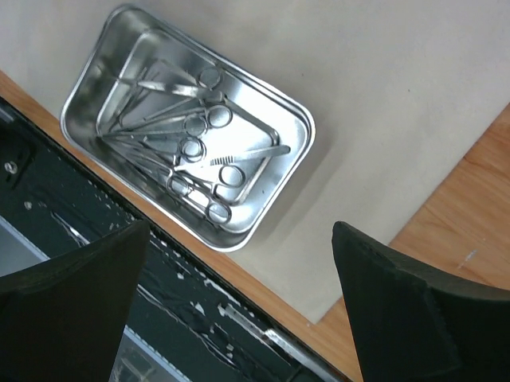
From the wrist camera, does the tray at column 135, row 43 show up left or right of the gripper? Return JSON.
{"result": "left"}
Robot self-check: advance 0.48 metres in gripper direction; still short of the tray? Return JSON.
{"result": false}
